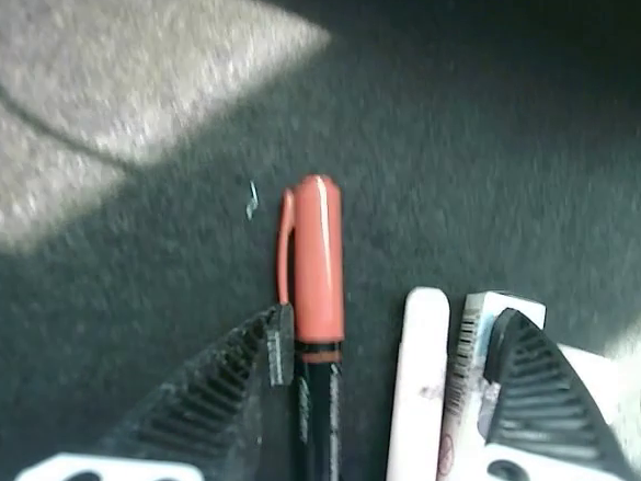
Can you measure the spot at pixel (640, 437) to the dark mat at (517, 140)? approx. 10 cm
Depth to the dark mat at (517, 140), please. approx. 15 cm
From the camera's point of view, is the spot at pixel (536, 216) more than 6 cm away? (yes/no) yes
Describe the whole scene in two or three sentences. The camera looks down at a dark, speckled surface with a brighter patch in the upper left corner. A pen with a red cap and black body lies near the middle, with a rounded white stick and a narrow white item with printed markings to its right. Two black ribbed gripper fingers with white parts at their bases come in from the bottom of the view.
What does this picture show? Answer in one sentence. A black pen with a red cap lies on a dark speckled surface beside a white stick-like object and a narrow white printed item, with a gripper's black ribbed fingers reaching in from the bottom.
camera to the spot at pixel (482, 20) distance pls approx. 15 cm
